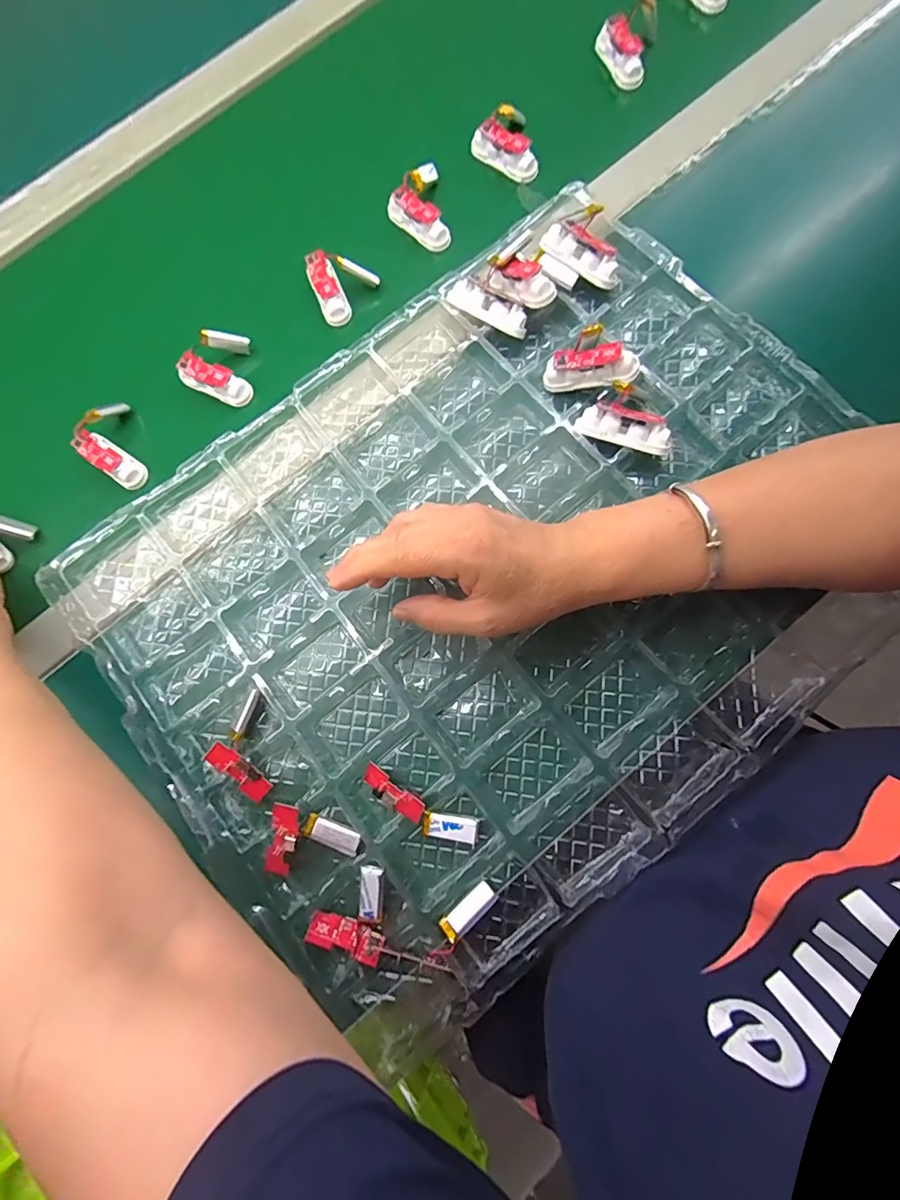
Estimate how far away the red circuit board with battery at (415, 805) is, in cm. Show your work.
Edges: (364, 781), (476, 841)
Physical size ≈ 7.7 cm
Size in the image = √((476 − 364)² + (841 − 781)²) = 127 px
Focal length ≈ 490 px
Distance from the camera = focal length × physical size / size in the image = 490 × 7.7 / 127 = 29.7 cm
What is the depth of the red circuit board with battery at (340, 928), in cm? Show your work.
Edges: (369, 865), (369, 967)
Physical size ≈ 5.9 cm
Size in the image = 967 − 865 = 102 px
Distance from the camera = focal length × physical size / size in the image = 490 × 5.9 / 102 = 28.3 cm
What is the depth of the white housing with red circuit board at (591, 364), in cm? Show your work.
Edges: (542, 375), (638, 359)
Physical size ≈ 6.6 cm
Size in the image = √((638 − 542)² + (375 − 359)²) = 97 px
Distance from the camera = focal length × physical size / size in the image = 490 × 6.6 / 97 = 33.3 cm
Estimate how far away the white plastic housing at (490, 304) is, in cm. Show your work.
Edges: (446, 290), (525, 336)
Physical size ≈ 6.5 cm
Size in the image = √((525 − 446)² + (336 − 290)²) = 91 px
Distance from the camera = focal length × physical size / size in the image = 490 × 6.5 / 91 = 35.0 cm
